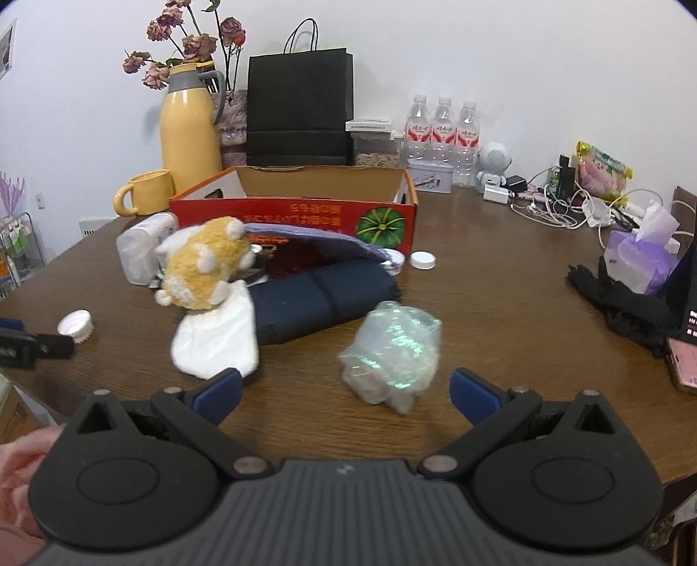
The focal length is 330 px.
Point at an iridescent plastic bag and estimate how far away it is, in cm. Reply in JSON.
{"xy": [390, 362], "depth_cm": 18.3}
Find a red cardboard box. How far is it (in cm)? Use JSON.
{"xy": [366, 203], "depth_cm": 36.3}
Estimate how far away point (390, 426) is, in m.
0.198
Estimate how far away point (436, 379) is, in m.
0.233
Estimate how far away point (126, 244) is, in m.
0.313
